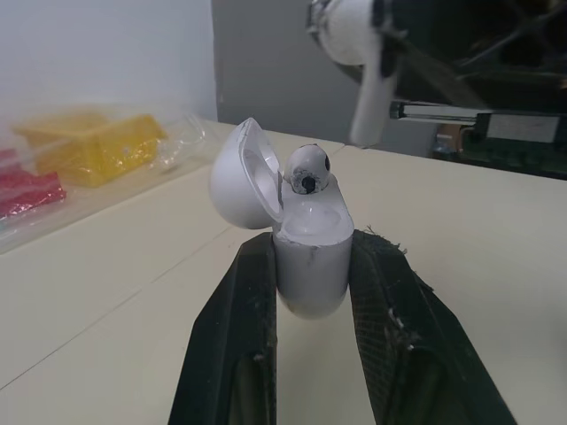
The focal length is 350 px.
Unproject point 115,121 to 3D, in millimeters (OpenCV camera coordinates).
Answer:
(-241, -129, 488)

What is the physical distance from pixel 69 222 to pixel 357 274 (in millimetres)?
413

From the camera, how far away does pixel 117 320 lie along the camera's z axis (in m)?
0.263

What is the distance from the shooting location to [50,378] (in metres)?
0.218

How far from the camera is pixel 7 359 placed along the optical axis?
23.1 cm

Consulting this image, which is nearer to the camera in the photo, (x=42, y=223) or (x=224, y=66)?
(x=42, y=223)

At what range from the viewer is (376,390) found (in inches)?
2.78

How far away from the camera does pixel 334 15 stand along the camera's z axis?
0.065 meters

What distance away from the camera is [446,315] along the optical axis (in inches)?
2.57

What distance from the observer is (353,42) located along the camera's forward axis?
6.6cm

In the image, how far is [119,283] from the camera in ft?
0.992

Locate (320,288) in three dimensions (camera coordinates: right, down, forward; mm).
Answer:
(8, 18, 86)

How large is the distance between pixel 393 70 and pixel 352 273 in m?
0.046

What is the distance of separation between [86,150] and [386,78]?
46.4cm

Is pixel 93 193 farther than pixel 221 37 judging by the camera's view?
No

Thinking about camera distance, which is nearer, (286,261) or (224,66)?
(286,261)

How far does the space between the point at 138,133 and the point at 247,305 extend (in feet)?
1.648
